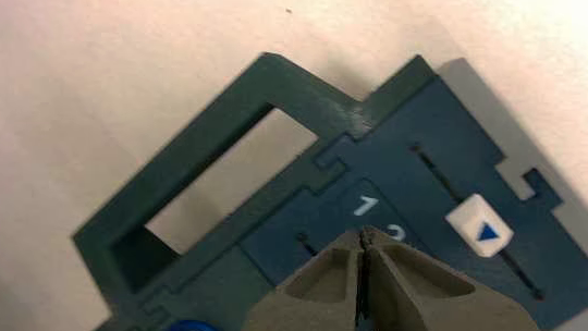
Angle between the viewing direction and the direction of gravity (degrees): 18 degrees
